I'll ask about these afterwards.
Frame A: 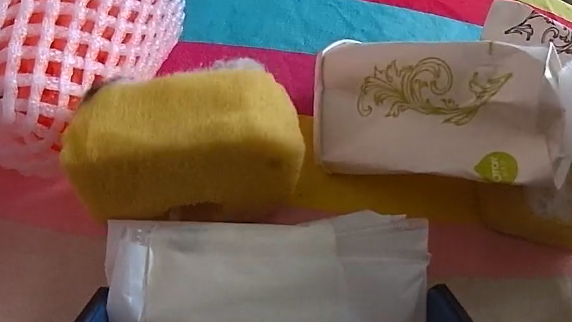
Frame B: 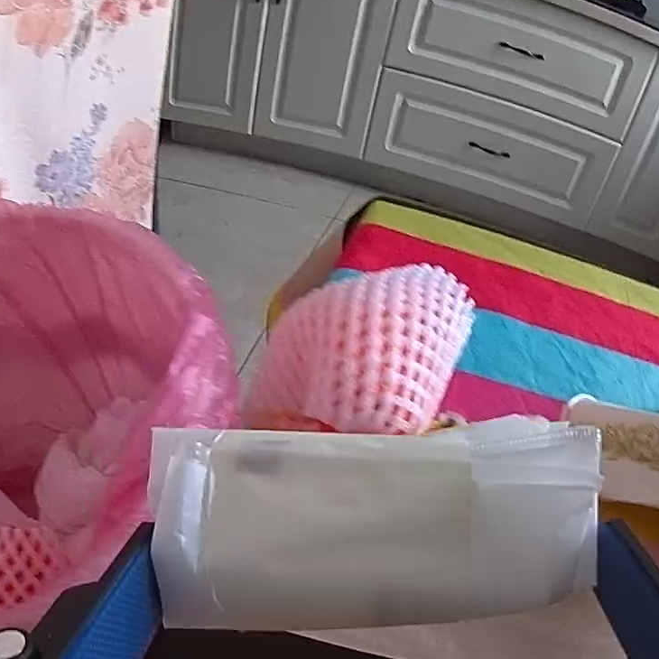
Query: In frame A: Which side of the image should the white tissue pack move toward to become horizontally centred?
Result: right
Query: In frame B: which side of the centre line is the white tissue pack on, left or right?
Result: right
